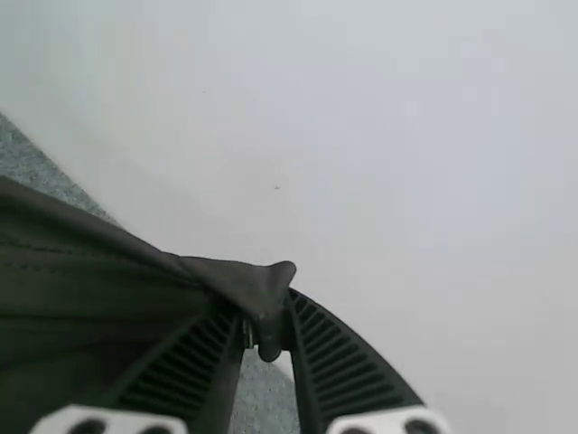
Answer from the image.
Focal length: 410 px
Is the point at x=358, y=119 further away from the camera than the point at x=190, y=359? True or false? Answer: true
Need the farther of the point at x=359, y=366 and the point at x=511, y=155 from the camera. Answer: point at x=511, y=155
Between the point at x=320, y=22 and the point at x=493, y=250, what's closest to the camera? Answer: point at x=320, y=22
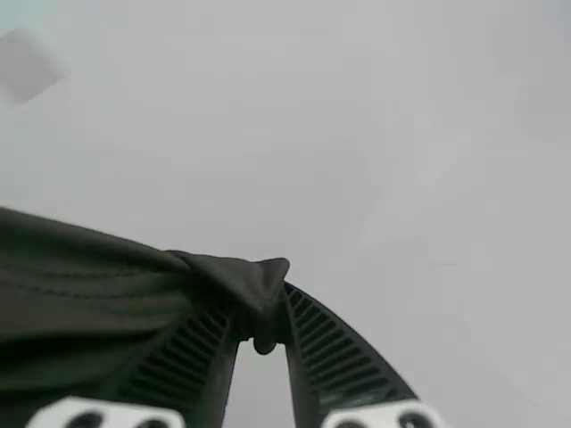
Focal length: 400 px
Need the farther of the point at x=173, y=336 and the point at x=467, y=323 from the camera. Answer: point at x=467, y=323
